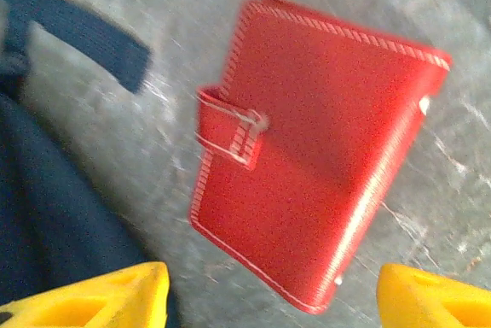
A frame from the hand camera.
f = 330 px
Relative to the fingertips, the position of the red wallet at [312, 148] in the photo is higher.
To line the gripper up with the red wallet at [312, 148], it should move 1.4 cm to the right and 2.2 cm up.
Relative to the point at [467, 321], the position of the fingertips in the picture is higher.
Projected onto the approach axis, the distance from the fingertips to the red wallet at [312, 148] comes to 4.0 cm.
